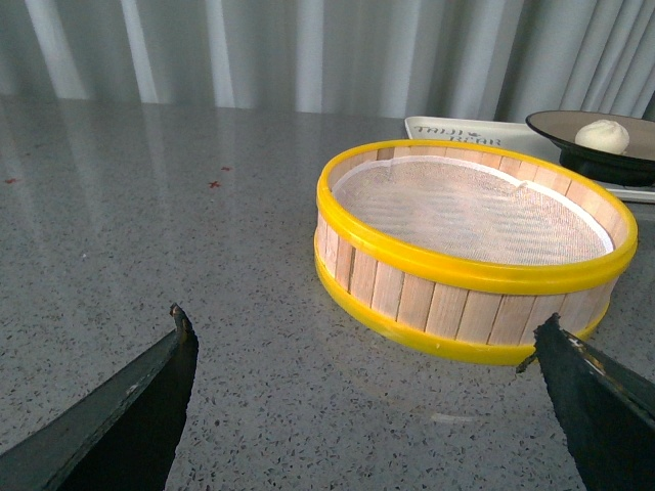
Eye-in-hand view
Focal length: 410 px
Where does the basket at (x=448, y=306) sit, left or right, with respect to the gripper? Right.
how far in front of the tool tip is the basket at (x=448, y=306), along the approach 4.0 inches.
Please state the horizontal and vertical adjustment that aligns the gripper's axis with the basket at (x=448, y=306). Right by 2.3 inches / down by 2.7 inches.
